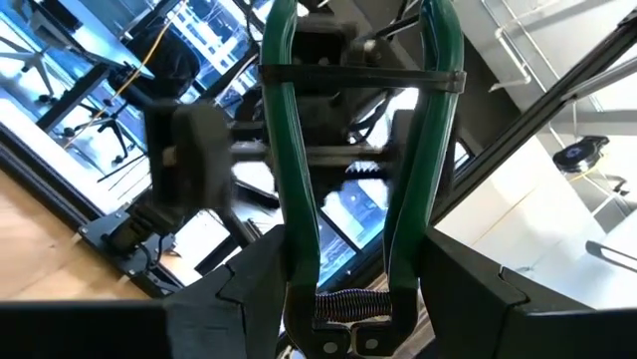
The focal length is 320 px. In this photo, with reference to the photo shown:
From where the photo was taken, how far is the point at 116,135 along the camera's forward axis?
2.697 metres

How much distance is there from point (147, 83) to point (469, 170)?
279.1 centimetres

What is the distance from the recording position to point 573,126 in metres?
2.939

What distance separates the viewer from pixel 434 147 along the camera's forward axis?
8.9cm

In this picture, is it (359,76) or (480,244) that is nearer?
(359,76)

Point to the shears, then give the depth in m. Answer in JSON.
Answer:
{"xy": [284, 130], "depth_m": 0.087}

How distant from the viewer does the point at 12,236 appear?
46.6 centimetres

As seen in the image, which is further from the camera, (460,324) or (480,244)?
(480,244)

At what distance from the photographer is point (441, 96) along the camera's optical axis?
0.087 metres

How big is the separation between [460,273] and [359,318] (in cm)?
3.9

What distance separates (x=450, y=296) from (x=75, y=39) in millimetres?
2127

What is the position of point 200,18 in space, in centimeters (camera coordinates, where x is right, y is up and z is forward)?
(-106.0, 143.8, 280.4)

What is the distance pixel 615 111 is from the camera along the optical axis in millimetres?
2723

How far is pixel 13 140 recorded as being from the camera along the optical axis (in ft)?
1.921

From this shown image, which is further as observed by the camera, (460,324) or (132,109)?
(132,109)

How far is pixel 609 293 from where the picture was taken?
8.852ft

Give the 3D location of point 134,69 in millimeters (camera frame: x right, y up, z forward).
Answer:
(-1262, 766, 2161)

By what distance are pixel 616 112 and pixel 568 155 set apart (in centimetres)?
47.4
